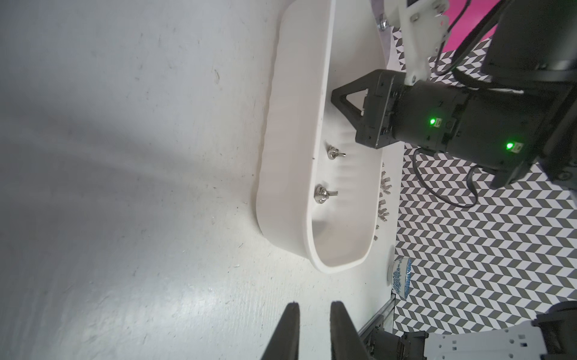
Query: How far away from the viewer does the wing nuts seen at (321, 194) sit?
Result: 10.2 inches
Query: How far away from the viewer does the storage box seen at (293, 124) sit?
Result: 6.0 inches
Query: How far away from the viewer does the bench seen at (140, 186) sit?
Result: 4.3 inches
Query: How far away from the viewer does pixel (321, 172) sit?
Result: 10.3 inches
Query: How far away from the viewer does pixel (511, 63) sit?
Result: 5.5 inches
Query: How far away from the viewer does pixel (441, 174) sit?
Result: 27.8 inches
